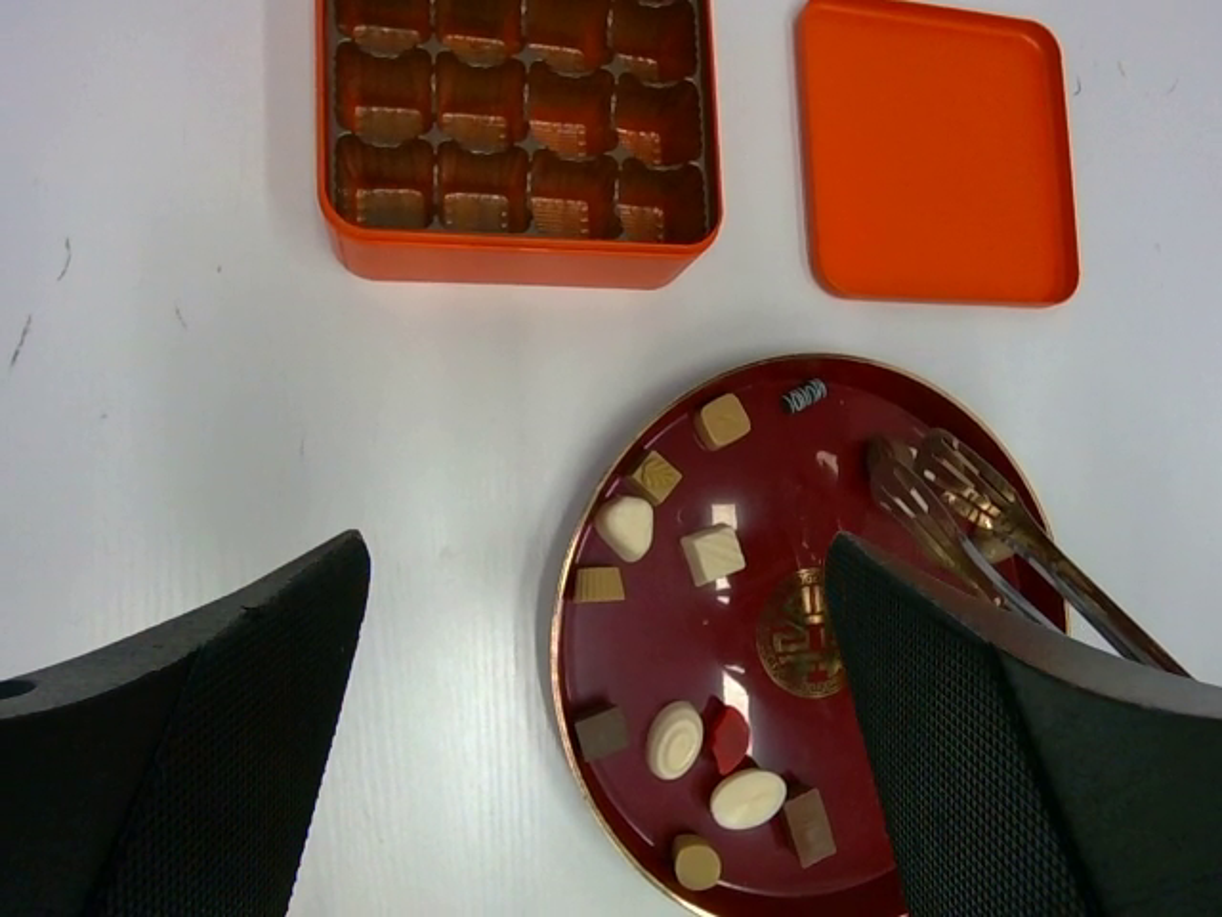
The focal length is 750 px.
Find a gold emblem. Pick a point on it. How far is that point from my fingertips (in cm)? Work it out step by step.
Where the fingertips would meet: pixel (595, 554), depth ≈ 14.9 cm
Gold emblem: pixel (799, 654), depth ≈ 40.7 cm
Ahead = object depth − fingertip depth = 40.7 − 14.9 = 25.8 cm
Right of the fingertips ≈ 10.5 cm
Down from the fingertips ≈ 8.6 cm
Straight-line distance = √(ahead² + right² + down²) = √(25.8² + 10.5² + 8.6²) = 29.2 cm
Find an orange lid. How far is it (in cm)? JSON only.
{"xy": [940, 176], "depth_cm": 45.9}
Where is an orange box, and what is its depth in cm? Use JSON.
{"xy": [379, 253], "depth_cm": 33.2}
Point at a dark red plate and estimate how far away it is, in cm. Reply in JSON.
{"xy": [707, 644], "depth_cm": 39.4}
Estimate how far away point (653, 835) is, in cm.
37.6
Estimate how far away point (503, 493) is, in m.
0.377
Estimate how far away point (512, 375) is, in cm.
38.3
